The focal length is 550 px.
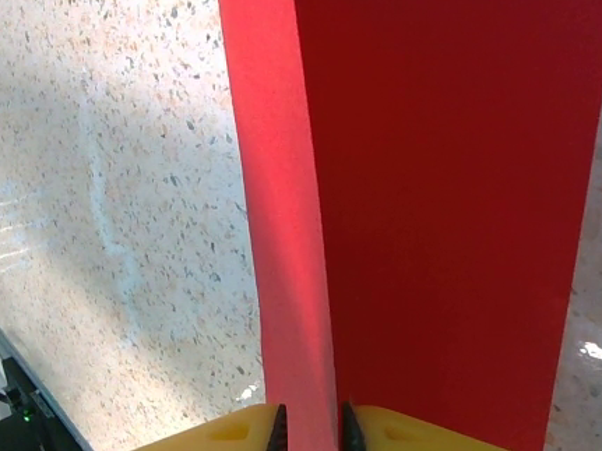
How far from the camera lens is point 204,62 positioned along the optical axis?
165mm

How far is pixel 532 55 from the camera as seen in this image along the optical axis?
0.091 m

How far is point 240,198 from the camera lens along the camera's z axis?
17.1 cm

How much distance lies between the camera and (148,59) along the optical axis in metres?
0.189

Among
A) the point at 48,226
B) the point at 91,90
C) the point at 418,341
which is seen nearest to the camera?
the point at 418,341

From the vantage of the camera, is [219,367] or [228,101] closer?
[228,101]

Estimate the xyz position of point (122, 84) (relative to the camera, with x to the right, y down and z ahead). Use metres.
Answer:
(-0.068, -0.054, 0.209)

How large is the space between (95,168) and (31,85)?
0.074 metres

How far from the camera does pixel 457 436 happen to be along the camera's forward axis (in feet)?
0.246

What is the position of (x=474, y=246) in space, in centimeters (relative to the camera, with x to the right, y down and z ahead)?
(3.4, 0.4, 10.8)

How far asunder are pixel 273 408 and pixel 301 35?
75mm

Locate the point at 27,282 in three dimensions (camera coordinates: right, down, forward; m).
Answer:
(-0.208, 0.044, 0.416)

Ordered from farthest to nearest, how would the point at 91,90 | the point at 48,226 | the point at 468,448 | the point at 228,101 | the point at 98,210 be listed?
1. the point at 48,226
2. the point at 98,210
3. the point at 91,90
4. the point at 228,101
5. the point at 468,448

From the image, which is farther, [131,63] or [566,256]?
[131,63]

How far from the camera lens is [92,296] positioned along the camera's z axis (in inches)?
12.11

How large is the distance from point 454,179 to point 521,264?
21mm

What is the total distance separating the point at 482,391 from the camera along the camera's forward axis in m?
0.116

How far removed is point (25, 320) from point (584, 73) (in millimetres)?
474

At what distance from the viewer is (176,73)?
179mm

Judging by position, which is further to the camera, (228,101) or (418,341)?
(228,101)

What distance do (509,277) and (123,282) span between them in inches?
8.11

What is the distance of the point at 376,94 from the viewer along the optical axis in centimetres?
11.0

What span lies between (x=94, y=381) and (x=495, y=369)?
0.307 meters
